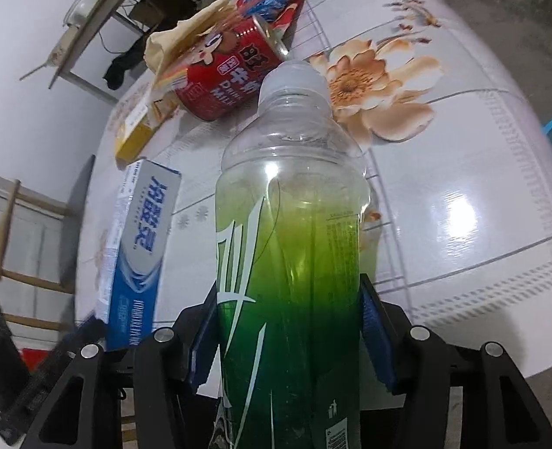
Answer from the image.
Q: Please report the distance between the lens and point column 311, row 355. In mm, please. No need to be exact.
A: 90 millimetres
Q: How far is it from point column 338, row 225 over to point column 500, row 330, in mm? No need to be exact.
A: 93 millimetres
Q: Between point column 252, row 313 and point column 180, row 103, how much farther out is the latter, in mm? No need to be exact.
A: 109 millimetres
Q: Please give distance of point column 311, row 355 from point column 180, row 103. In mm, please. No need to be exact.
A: 208 millimetres
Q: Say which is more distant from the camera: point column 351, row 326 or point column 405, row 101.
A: point column 405, row 101
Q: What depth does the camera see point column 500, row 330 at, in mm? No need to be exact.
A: 83 millimetres
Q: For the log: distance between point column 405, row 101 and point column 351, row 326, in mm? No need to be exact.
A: 133 millimetres
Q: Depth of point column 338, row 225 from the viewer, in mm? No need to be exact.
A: 104 millimetres
